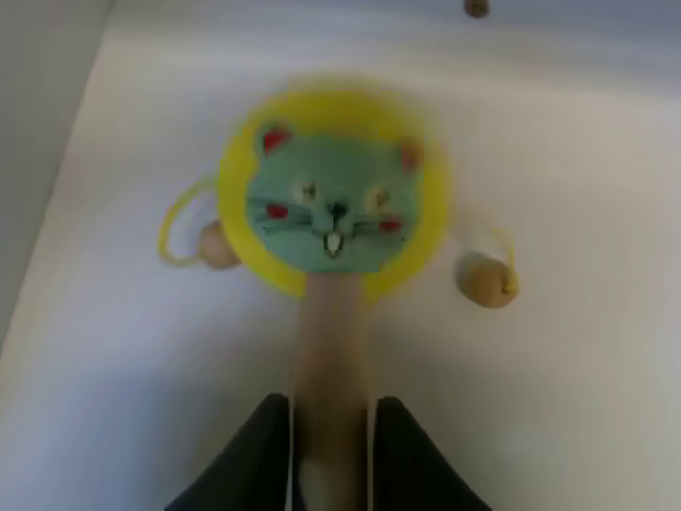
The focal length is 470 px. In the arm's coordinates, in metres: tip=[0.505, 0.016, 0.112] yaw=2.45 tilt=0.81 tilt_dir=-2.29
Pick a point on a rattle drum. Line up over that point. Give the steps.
Rattle drum: at (334, 213)
Going straight down, the gripper lands at: (332, 402)
Gap right in the image ≈ -0.001 m
Gap up in the image ≈ 0.039 m
Image right, in the arm's axes = (cos(yaw), sin(yaw)) = (cos(2.45), sin(2.45)) = (-0.770, 0.638)
Image up, in the arm's axes = (-sin(yaw), cos(yaw)) = (-0.638, -0.770)
Move = gap right · image right + gap up · image up = -0.001 · (-0.770, 0.638) + 0.039 · (-0.638, -0.770) = (-0.024, -0.031) m
Target = tip + move = (0.505, 0.016) + (-0.024, -0.031) = (0.481, -0.015) m
Distance to move = √((-0.024)² + (-0.031)²) = 0.039 m
Lined up before the move (within 0.02 m)? 0.039 ≥ 0.02, so no
